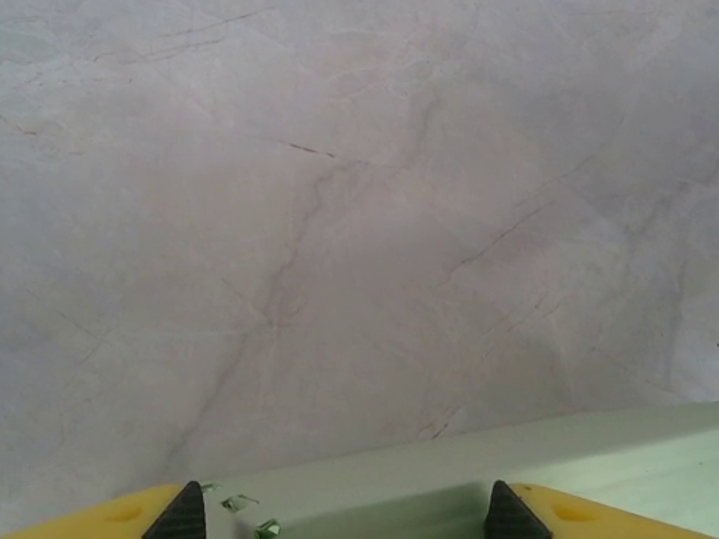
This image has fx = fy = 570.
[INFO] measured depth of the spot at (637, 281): 256 mm
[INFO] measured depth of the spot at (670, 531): 71 mm
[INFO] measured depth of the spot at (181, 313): 181 mm
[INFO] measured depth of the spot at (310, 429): 185 mm
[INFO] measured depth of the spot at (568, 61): 283 mm
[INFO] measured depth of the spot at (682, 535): 70 mm
